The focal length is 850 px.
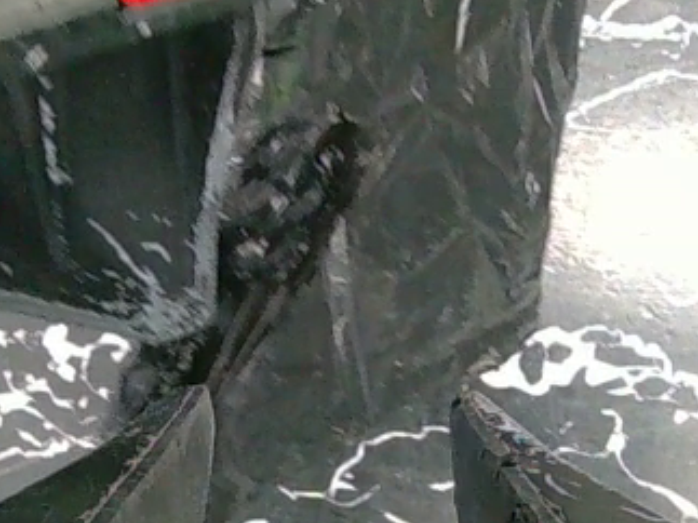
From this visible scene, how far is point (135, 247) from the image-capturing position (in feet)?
0.430

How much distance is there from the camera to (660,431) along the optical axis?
12.50 inches

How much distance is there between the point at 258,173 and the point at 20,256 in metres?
0.051

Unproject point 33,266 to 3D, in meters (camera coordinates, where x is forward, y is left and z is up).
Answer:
(0.121, 0.046, -0.001)

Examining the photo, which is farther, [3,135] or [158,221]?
[158,221]

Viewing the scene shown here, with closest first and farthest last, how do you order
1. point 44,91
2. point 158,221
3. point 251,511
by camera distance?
point 44,91
point 158,221
point 251,511

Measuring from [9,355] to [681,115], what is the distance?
30.1cm

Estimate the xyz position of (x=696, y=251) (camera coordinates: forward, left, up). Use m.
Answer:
(0.317, -0.130, 0.003)

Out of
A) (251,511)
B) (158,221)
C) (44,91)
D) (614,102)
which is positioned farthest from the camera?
(251,511)

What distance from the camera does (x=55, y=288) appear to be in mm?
126

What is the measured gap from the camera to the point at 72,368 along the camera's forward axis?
37.1 cm

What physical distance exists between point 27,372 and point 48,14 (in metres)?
0.334

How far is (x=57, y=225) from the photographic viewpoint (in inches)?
4.65

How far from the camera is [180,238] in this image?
136mm

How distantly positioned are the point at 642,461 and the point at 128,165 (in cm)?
26.2

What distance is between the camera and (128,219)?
0.413 feet

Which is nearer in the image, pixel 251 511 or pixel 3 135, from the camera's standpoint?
pixel 3 135

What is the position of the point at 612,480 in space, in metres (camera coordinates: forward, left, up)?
(0.320, -0.101, -0.084)

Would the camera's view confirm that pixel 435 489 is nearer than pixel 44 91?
No

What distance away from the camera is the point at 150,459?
0.104 m

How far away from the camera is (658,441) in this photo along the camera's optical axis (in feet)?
1.041

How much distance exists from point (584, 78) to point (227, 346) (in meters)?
0.215

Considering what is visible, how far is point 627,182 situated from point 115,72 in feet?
0.839
